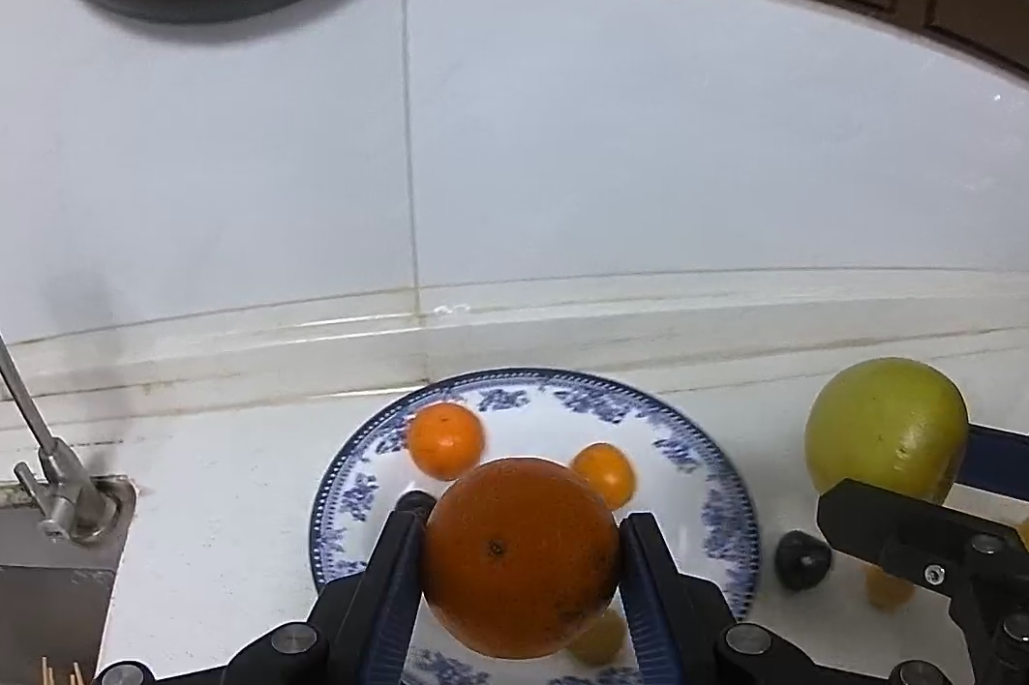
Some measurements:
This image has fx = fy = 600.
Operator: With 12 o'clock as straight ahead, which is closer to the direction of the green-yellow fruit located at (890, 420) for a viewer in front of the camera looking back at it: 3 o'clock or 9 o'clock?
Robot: 9 o'clock
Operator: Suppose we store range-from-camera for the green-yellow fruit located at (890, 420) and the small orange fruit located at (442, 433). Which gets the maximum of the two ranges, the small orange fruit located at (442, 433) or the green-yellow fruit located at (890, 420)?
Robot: The small orange fruit
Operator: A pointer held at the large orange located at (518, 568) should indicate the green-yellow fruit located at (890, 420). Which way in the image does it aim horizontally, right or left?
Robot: Right
